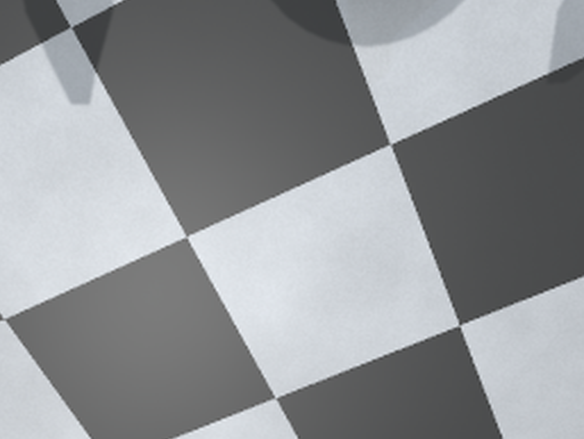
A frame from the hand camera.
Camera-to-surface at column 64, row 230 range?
17.2 cm

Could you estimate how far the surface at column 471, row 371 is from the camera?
19.7 cm

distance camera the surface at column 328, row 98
16.6 cm

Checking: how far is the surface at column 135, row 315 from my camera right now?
18.2 cm

